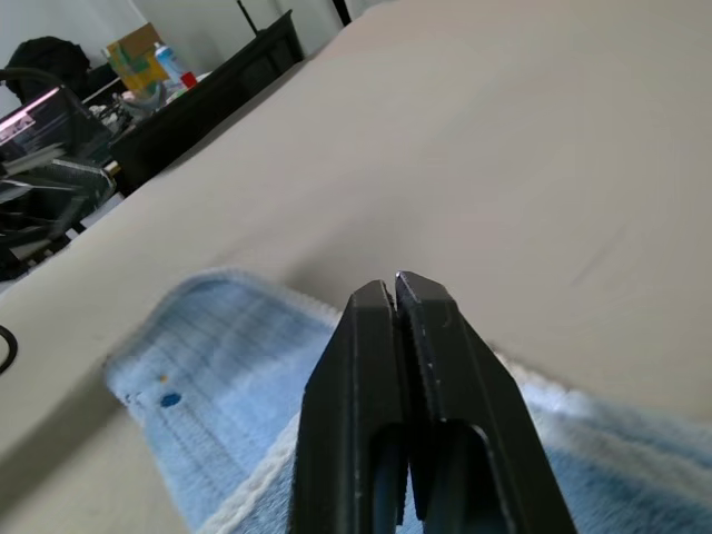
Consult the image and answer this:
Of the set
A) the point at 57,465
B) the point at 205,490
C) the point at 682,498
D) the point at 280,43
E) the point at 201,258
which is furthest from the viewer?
the point at 280,43

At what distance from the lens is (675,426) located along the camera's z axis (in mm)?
122

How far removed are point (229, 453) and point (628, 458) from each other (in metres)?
0.152

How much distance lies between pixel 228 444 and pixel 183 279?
175 mm

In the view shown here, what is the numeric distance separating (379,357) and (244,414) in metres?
0.158

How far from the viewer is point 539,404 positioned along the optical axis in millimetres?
143

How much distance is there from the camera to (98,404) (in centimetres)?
28.5

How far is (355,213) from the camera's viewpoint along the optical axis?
294mm

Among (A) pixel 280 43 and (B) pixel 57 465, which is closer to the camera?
(B) pixel 57 465

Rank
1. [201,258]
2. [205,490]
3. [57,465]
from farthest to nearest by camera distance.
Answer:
[201,258] > [57,465] > [205,490]

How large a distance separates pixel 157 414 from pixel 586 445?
0.213 metres

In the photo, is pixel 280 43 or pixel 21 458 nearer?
pixel 21 458

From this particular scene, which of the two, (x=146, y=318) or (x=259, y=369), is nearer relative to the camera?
(x=259, y=369)

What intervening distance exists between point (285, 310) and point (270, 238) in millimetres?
94

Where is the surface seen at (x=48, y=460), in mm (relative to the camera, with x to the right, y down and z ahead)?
(-188, 120, 270)

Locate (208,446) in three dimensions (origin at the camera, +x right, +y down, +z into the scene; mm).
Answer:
(-66, 84, 203)

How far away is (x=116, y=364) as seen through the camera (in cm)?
30.5

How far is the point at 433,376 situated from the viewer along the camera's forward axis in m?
0.063

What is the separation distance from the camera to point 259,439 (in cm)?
18.9

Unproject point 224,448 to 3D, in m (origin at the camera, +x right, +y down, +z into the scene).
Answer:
(-0.057, 0.082, 0.196)

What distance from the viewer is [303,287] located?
0.867 feet

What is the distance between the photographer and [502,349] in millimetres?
168

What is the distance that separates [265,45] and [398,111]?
488 millimetres
